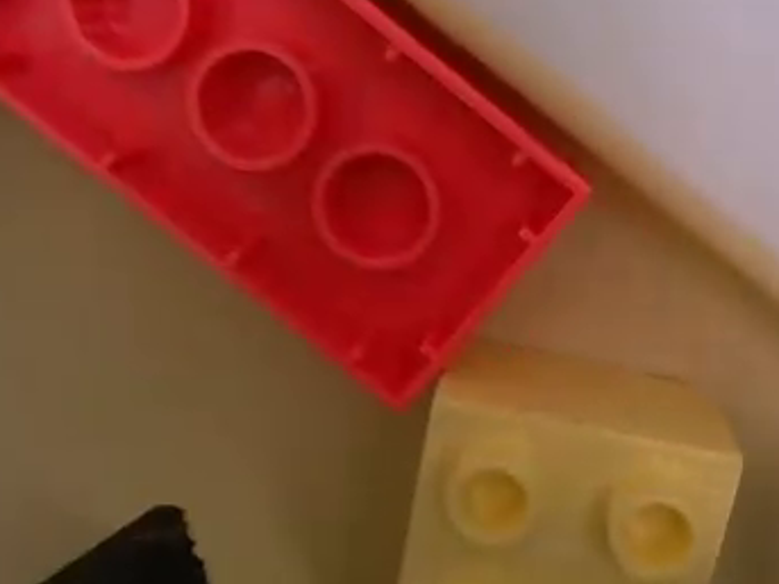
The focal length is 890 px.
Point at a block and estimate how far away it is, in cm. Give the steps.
Position in the image: (575, 480)
Endpoints: (412, 520), (708, 583)
Span in pixels = √((708 − 412)² + (583 − 520)²) = 303 px
Real span ≈ 3.2 cm
Distance from the camera = focal length × real span ÷ span in pixels = 890 × 3.2 ÷ 303 = 9.4 cm
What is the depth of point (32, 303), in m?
0.111
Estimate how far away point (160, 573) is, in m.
0.077
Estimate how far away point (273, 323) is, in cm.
11.0
